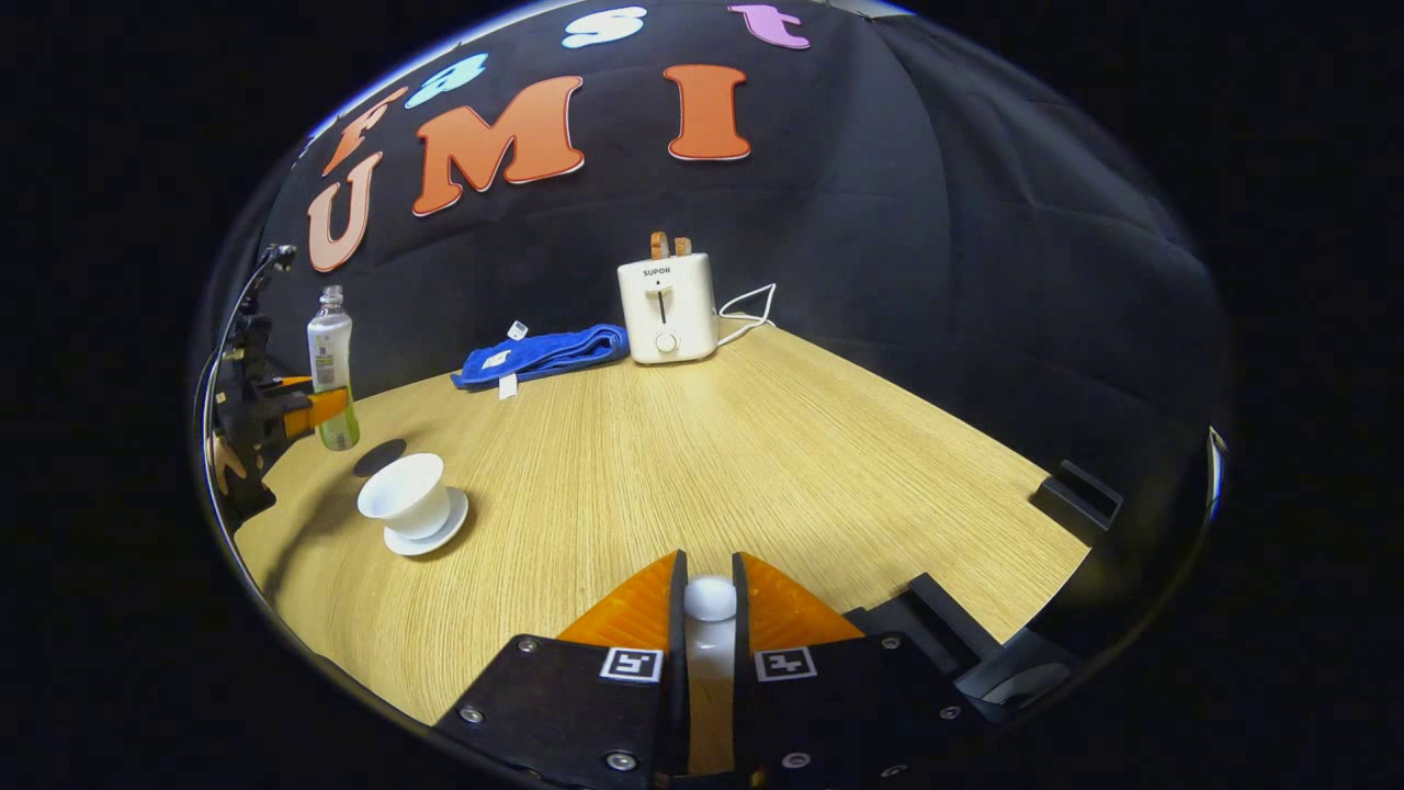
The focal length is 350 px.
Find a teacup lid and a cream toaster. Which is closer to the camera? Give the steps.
Teacup lid: pixel (710, 601), depth ≈ 10.9 cm
Cream toaster: pixel (666, 309), depth ≈ 48.3 cm
Compare the depths: 10.9 < 48.3
Closer to the camera: teacup lid
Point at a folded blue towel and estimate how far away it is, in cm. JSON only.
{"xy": [543, 353], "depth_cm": 55.3}
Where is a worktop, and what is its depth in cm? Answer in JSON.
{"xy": [713, 439], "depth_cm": 31.1}
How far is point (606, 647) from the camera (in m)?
0.07
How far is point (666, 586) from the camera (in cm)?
11.1
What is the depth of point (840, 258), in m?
0.71
